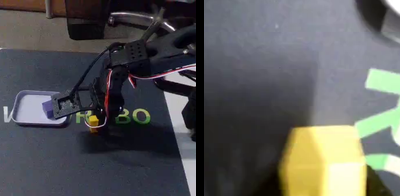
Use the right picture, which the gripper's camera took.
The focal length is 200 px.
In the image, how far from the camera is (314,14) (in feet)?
0.228

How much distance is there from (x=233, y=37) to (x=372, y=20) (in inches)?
1.96

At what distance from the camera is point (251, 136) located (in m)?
0.093

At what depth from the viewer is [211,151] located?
9.8cm

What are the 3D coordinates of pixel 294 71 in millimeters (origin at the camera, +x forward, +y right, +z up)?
(78, -3, 10)

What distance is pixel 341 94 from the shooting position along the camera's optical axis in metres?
0.080

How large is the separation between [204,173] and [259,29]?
7.3 cm

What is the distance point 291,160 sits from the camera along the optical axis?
0.222 ft

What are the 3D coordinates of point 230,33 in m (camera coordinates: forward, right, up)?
(0.076, -0.025, 0.023)

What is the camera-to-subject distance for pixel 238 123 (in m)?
0.091

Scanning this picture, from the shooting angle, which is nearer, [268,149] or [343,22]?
[343,22]

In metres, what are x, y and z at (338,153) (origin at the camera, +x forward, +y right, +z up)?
(0.066, 0.012, -0.019)

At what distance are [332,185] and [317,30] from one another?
52 millimetres

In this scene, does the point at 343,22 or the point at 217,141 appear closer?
the point at 343,22

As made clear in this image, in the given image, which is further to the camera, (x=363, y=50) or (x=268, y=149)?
(x=268, y=149)

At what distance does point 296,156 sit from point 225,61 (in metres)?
0.044

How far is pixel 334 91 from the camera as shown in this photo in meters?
0.080

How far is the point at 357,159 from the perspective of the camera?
63 millimetres

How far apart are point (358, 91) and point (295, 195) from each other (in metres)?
0.043

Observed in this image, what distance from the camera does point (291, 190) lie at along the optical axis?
2.66 inches

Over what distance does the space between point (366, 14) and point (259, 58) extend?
4.2 centimetres
